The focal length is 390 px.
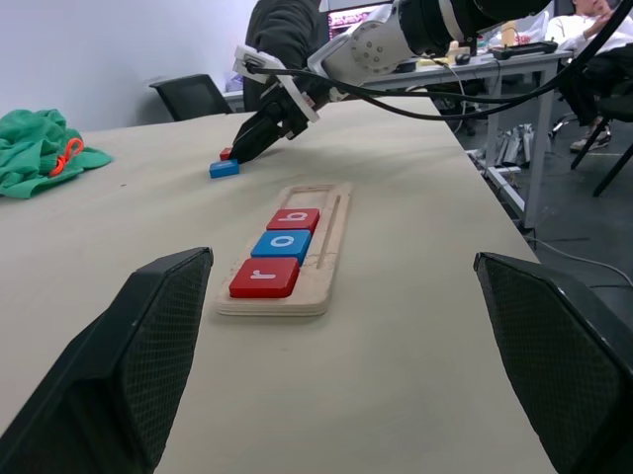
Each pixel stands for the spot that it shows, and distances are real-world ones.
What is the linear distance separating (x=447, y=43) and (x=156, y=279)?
1.136ft

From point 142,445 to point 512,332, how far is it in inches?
2.94

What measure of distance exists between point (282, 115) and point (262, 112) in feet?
0.072

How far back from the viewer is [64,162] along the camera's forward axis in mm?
505

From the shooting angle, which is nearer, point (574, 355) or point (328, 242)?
point (574, 355)

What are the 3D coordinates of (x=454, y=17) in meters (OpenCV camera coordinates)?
(0.110, -0.178, 0.307)

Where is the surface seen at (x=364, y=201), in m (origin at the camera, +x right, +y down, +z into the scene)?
(0.036, -0.029, 0.298)

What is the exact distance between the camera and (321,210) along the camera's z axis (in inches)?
11.00

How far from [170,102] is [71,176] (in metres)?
0.613

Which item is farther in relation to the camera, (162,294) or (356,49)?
(356,49)

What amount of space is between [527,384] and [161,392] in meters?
0.070

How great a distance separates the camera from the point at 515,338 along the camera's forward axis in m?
0.082

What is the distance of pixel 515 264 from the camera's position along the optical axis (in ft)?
0.279

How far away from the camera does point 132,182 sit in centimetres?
44.2

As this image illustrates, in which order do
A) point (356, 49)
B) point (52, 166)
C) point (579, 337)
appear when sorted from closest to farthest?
point (579, 337)
point (356, 49)
point (52, 166)

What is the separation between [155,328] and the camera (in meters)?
0.066

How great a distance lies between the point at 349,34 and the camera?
374 mm

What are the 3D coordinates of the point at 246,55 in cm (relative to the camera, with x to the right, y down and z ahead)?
(-6.8, -17.9, 37.7)

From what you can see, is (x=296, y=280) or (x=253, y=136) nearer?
(x=296, y=280)

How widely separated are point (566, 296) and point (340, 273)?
14.8 cm

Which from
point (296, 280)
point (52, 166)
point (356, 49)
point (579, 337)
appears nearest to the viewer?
point (579, 337)

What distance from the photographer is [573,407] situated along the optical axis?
0.064 m

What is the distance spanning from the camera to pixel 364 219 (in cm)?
27.1
